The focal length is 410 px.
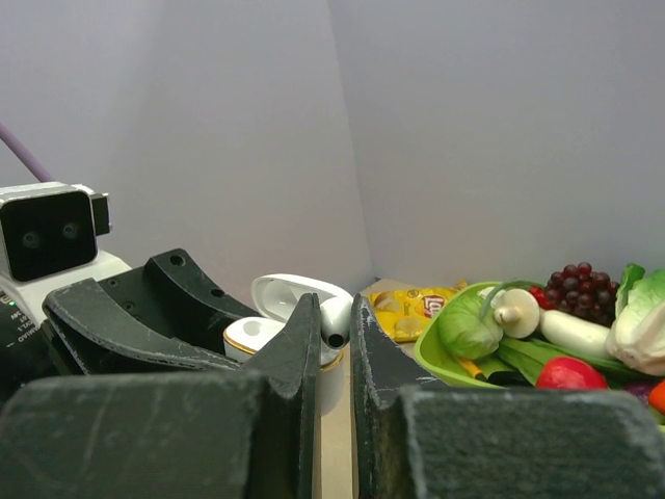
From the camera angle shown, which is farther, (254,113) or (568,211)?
(254,113)

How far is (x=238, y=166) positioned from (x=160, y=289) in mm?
618

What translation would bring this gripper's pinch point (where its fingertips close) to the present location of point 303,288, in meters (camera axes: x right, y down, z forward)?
(-0.013, -0.005, 0.017)

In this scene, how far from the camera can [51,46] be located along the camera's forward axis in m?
0.582

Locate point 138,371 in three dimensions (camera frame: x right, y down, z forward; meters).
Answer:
(-0.082, 0.047, 0.164)

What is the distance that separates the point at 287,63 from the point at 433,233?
1.512 ft

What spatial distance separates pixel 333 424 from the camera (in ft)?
2.006

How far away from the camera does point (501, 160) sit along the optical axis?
69.9 cm

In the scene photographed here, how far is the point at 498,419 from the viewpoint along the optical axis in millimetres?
31

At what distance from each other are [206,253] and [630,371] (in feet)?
2.273

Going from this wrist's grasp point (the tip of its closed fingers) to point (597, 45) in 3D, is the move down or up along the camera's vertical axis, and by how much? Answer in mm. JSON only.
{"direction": "up", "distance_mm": 300}

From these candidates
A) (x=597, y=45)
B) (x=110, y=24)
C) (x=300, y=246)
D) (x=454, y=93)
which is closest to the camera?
(x=597, y=45)

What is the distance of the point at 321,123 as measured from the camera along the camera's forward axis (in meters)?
0.899

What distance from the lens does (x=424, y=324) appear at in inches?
30.35

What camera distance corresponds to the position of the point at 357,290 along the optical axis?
3.446ft

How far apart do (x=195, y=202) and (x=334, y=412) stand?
1.456ft

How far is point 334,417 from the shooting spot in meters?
0.625

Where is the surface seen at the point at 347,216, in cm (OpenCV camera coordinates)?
(1.6, -9.4, 99.0)

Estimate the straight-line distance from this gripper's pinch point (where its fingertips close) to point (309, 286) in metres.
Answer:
0.019

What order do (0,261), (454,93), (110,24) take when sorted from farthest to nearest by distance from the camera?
1. (454,93)
2. (110,24)
3. (0,261)

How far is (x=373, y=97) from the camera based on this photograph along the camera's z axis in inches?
33.81

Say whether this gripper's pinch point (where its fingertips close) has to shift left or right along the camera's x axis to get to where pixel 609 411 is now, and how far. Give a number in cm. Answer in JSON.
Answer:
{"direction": "right", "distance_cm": 2.3}

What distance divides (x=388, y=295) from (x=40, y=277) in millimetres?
723

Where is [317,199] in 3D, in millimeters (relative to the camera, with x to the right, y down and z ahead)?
(-53, -128, 926)

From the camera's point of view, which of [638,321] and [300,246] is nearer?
[638,321]

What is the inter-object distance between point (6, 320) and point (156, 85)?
565 mm

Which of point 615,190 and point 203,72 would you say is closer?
point 615,190
